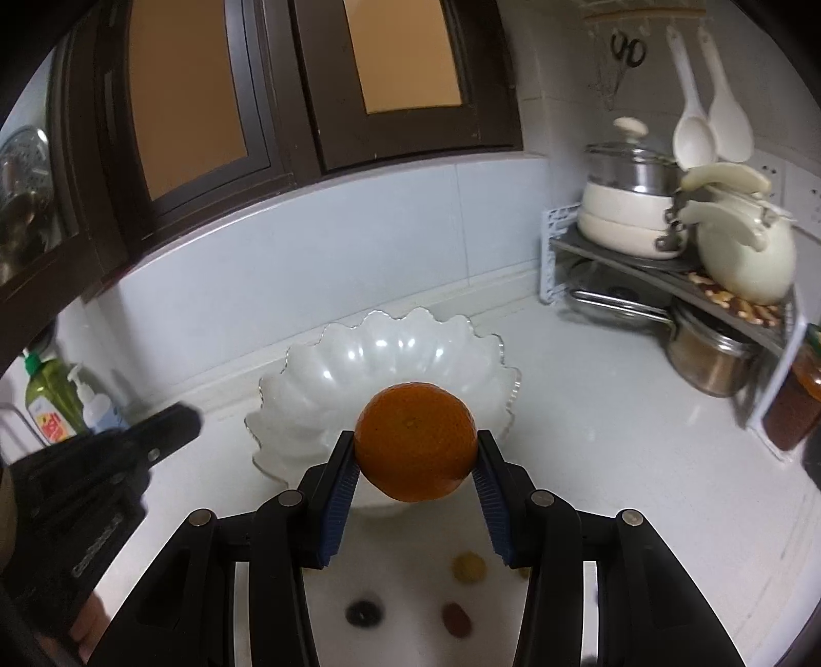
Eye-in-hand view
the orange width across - 4.1 cm
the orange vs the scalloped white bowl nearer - The orange
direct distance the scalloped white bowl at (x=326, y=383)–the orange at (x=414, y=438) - 32.3 cm
